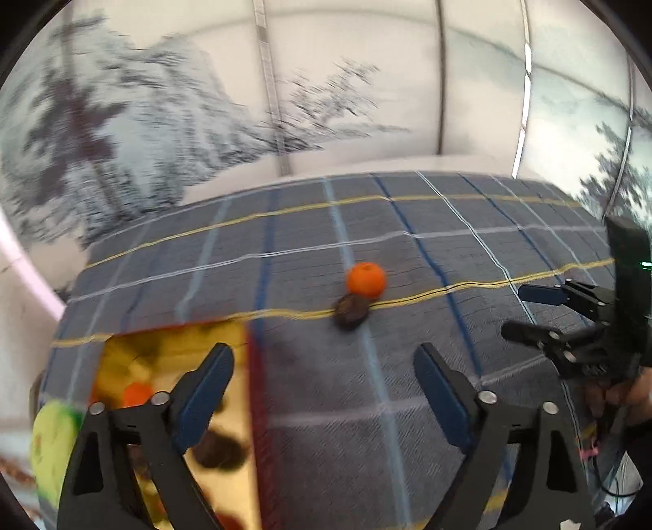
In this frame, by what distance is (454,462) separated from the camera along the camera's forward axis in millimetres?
138

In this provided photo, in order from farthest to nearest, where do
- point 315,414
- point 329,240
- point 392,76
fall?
point 392,76 > point 329,240 > point 315,414

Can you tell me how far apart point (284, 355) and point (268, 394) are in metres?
0.041

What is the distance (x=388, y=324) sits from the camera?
24.1 cm

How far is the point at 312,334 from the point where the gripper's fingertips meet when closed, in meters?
0.113

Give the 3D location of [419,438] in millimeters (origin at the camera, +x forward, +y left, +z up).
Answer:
(160, -75, -128)

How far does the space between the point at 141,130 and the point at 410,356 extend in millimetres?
704

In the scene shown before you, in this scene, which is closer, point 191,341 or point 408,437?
point 408,437

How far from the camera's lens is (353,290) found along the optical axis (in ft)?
0.825

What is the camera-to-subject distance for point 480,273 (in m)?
0.274

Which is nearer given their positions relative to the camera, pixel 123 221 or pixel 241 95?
pixel 241 95

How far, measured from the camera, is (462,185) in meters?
0.448

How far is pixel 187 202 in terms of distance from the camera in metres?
0.592

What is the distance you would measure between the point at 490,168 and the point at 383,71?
391 mm

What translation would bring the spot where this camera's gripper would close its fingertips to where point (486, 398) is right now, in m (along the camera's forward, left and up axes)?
(-0.067, -0.054, -0.006)

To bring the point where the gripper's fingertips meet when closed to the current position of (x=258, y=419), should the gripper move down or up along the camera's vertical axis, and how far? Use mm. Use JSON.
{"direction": "down", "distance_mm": 69}

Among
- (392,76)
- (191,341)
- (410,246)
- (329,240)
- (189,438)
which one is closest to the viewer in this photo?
(189,438)

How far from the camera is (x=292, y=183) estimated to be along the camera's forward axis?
0.494 metres

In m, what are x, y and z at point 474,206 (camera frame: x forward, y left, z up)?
(0.387, -0.274, 0.131)

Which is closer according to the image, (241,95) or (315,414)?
(315,414)

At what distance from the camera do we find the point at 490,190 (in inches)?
17.04

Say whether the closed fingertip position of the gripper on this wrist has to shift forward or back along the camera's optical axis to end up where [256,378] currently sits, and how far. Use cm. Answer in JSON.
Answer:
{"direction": "forward", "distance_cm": 5.2}

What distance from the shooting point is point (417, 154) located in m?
0.676

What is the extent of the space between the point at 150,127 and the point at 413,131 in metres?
0.723

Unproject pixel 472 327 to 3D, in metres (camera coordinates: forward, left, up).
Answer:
(0.223, -0.153, -0.052)

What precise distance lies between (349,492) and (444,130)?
881 mm

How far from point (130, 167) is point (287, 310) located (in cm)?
58.8
